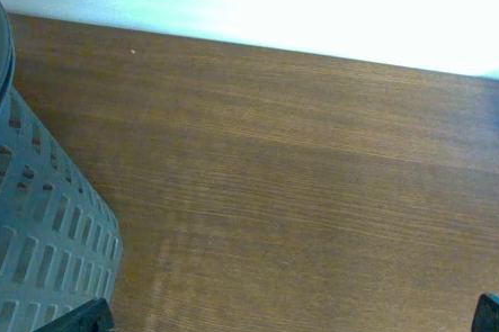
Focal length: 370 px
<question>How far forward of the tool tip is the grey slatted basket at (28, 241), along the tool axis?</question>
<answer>11.4 cm</answer>
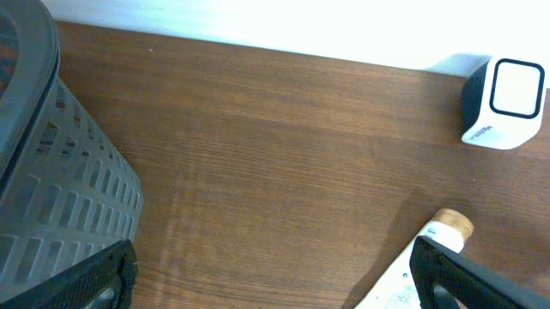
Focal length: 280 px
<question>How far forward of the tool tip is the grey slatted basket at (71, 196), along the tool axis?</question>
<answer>11.4 cm</answer>
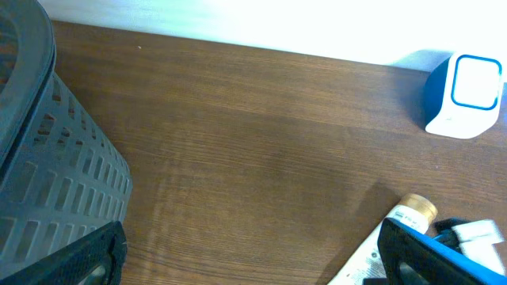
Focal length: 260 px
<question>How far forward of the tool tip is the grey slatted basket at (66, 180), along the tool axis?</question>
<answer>11.3 cm</answer>
